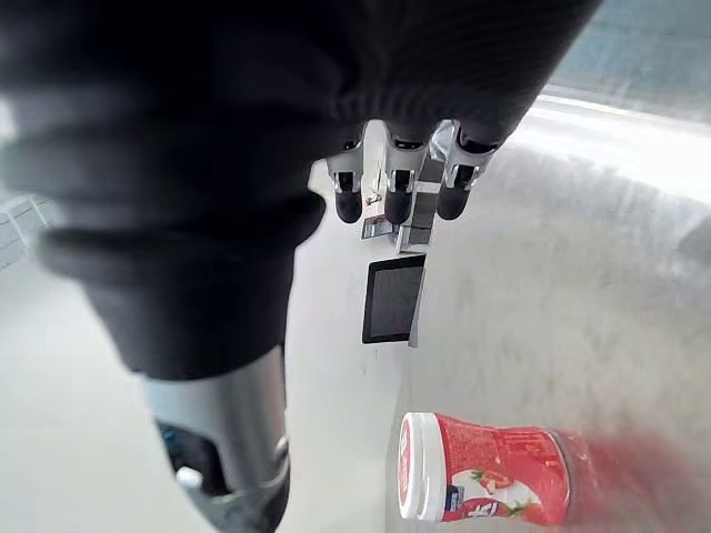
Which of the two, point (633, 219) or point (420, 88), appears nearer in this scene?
point (420, 88)

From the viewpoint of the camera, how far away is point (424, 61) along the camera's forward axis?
0.06 meters

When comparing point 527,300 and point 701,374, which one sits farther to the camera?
point 527,300

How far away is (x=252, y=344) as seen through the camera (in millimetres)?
63

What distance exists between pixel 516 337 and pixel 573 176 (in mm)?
136

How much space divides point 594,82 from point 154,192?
0.29m

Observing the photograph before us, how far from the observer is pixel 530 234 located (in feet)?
0.95

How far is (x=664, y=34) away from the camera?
16.9 cm

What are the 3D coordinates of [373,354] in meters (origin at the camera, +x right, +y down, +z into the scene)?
(0.103, 0.292, 1.294)

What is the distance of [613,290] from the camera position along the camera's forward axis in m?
0.18

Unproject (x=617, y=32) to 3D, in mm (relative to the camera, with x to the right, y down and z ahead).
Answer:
(169, -154, 206)

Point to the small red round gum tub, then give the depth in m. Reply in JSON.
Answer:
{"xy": [489, 483], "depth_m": 0.193}

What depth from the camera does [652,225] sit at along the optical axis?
0.17 meters

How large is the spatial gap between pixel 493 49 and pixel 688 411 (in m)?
0.17

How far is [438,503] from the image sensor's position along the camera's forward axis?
0.616ft

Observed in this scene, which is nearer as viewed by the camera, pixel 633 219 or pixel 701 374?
pixel 701 374

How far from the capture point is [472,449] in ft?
0.66

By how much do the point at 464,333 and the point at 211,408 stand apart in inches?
16.37
